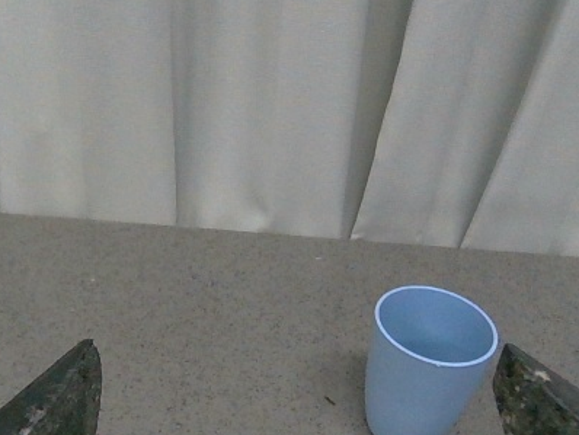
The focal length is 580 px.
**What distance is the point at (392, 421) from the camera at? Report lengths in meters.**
0.397

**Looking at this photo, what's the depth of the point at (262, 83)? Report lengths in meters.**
0.586

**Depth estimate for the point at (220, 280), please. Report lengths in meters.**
0.576

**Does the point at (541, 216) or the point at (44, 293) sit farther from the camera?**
point at (541, 216)

